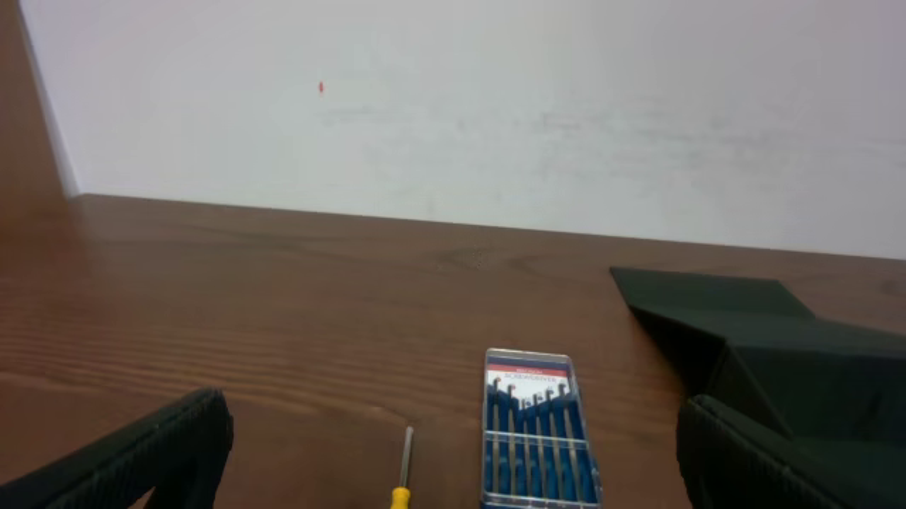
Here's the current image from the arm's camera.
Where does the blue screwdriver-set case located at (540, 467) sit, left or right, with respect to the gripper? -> Right.
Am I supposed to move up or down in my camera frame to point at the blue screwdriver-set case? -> Down.
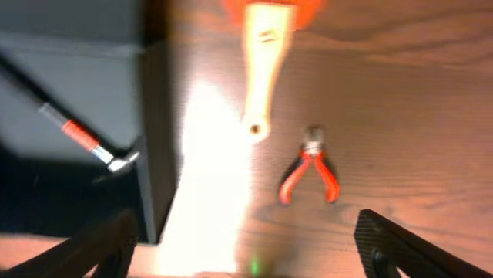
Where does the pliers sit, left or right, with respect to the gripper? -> Right.
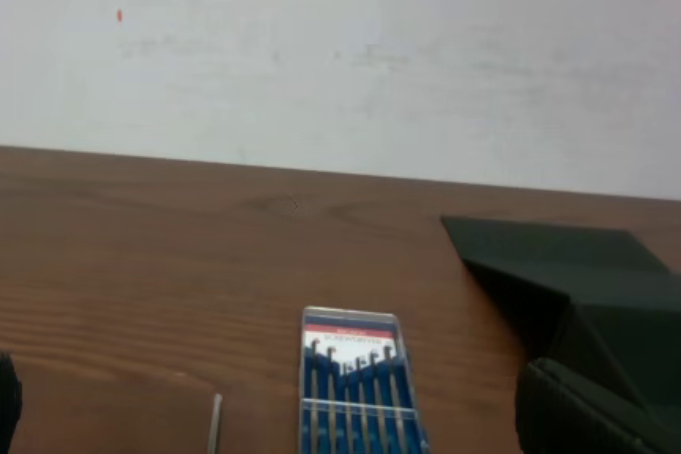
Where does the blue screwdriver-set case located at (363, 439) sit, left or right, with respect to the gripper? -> Right.
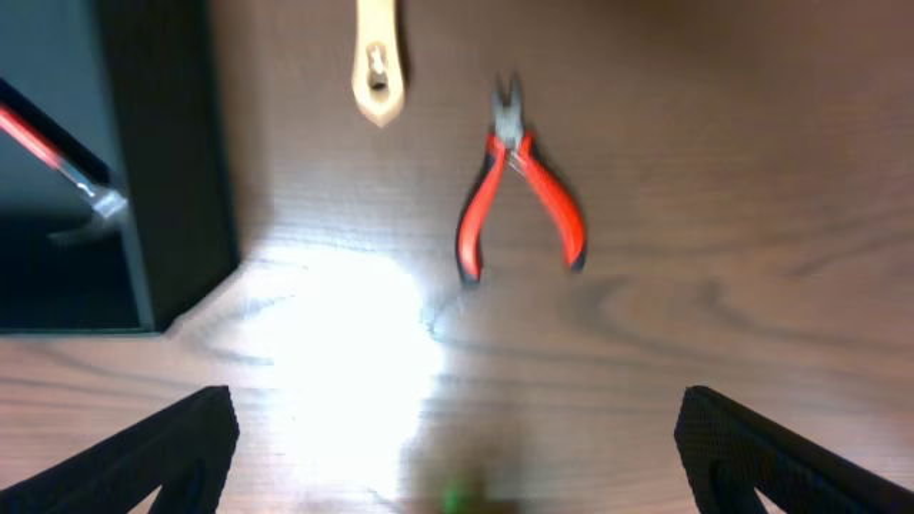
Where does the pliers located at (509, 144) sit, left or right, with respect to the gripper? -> Right.
